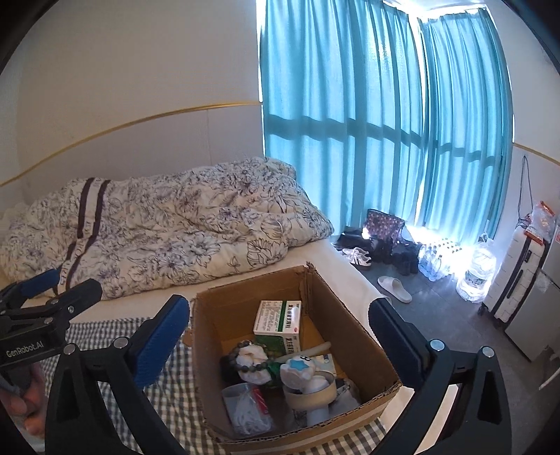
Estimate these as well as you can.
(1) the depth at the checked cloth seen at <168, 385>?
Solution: 12.3 in
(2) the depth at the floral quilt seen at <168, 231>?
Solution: 29.4 in
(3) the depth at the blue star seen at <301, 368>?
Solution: 10.9 in
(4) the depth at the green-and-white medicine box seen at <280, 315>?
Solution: 14.3 in
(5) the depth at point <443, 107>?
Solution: 51.1 in
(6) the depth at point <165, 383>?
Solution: 12.4 in
